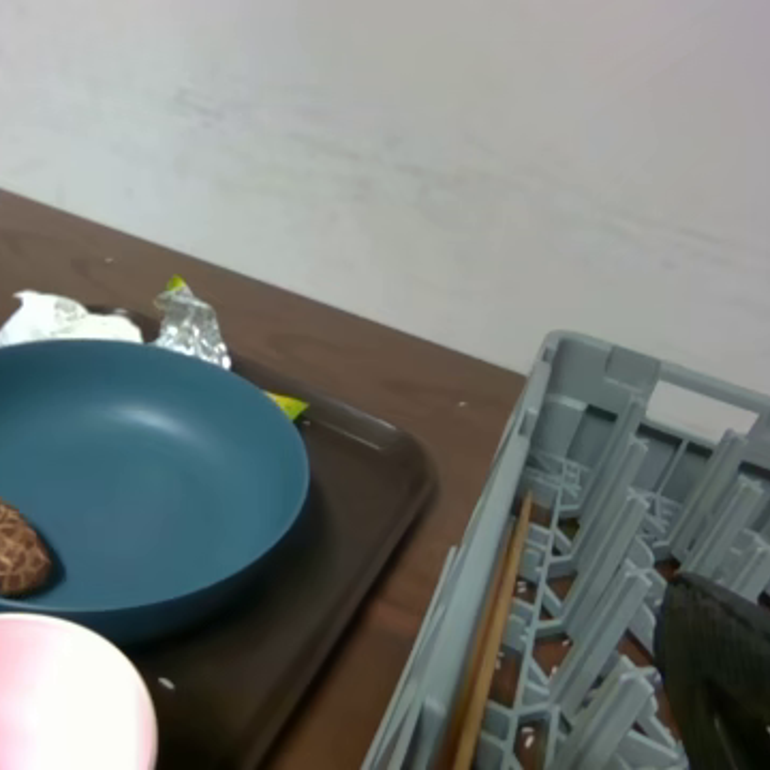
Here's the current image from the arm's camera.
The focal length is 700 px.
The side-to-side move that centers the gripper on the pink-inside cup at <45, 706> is 6.5 centimeters to the left.
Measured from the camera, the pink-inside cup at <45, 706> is 17.4 centimeters away.
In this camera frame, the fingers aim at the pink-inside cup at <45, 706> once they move down.
